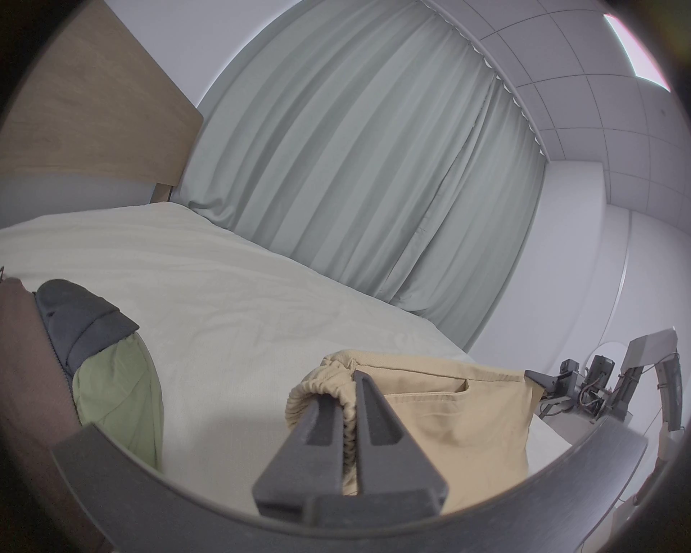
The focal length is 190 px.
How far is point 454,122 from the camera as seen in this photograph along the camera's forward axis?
3.257 feet

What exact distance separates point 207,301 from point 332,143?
0.956 metres

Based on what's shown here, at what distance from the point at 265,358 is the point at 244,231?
85.2 centimetres

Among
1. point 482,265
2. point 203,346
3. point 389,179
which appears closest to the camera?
point 203,346

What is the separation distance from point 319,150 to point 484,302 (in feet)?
6.350

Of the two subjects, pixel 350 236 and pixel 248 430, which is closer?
pixel 248 430

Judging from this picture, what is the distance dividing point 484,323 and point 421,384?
2.132 meters

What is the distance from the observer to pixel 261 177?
836 millimetres

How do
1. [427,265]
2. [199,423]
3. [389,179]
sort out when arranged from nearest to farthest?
[199,423], [389,179], [427,265]

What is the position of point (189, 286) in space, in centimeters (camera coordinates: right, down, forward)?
(-32.0, 1.8, 31.4)

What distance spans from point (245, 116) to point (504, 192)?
2018 mm

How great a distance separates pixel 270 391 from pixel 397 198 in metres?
1.171

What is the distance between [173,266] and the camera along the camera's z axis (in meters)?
0.326

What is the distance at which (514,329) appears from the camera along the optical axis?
4.619 feet

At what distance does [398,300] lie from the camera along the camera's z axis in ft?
4.406

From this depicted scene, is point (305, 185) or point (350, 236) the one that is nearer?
point (305, 185)

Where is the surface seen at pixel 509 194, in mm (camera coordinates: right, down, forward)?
(1539, -770, 1303)

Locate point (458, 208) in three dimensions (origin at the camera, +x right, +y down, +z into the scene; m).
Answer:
(0.836, -0.510, 1.208)

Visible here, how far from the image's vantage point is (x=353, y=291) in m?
1.102

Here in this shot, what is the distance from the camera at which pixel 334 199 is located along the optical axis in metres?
1.003

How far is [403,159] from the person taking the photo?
1000mm

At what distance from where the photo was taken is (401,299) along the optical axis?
1.342m

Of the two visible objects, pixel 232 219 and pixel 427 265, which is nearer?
pixel 232 219
